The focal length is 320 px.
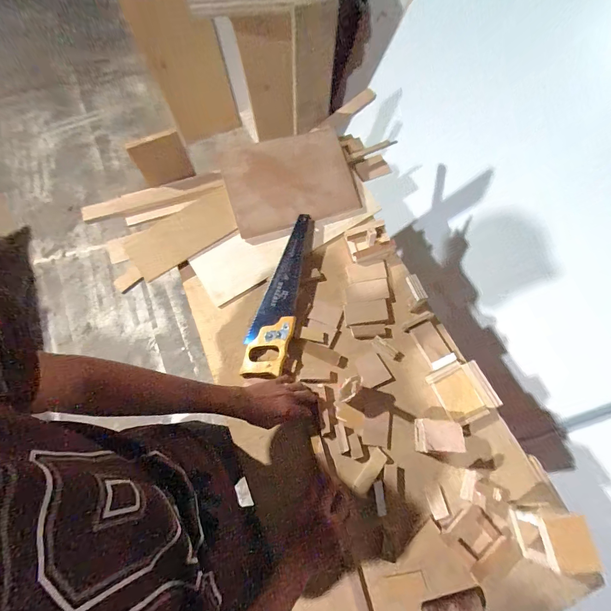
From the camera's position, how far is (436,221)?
1179 mm

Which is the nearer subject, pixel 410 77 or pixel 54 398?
pixel 54 398

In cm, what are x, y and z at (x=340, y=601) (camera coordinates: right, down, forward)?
(5.9, 49.9, 53.2)

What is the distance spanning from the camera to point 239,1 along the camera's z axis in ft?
2.941

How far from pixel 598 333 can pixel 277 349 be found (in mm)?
927

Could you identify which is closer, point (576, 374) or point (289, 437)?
point (289, 437)

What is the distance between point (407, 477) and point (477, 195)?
3.055 ft

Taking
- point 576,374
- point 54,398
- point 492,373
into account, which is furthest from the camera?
point 492,373

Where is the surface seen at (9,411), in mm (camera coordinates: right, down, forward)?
(-471, 169, 503)

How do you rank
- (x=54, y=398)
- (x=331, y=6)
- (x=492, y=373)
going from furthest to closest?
(x=492, y=373) → (x=331, y=6) → (x=54, y=398)

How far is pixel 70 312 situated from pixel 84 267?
0.774 feet

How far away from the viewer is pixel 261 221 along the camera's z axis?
76.7 centimetres

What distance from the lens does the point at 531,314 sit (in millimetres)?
1003

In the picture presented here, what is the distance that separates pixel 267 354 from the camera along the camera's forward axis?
68.4 centimetres

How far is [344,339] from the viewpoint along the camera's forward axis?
2.294 feet

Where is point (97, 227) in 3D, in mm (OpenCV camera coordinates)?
(-1065, -401, 1618)

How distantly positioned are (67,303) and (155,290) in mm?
458

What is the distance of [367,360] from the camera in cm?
68.3

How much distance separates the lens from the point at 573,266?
916 millimetres

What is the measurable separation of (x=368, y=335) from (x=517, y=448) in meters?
0.354

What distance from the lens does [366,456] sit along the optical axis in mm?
615

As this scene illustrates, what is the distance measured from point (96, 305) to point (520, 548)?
5.832 feet
